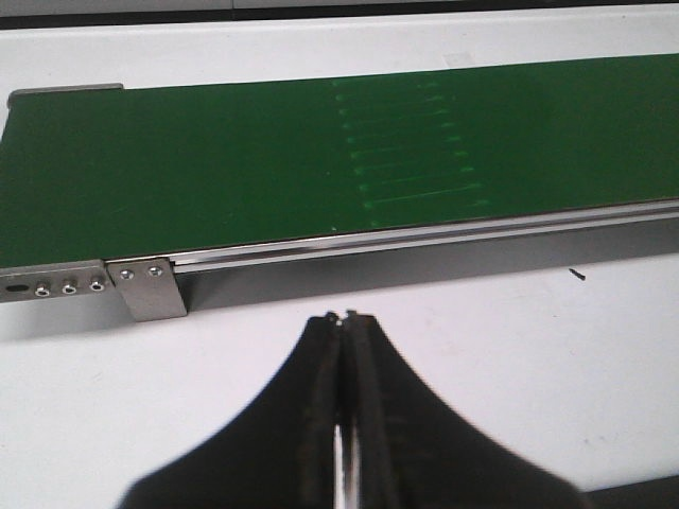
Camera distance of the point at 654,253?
about 41.6 cm
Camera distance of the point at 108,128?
about 36.1 cm
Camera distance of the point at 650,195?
about 35.1 cm
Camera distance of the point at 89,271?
about 29.7 cm
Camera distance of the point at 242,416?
about 7.3 cm
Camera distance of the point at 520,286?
about 39.1 cm
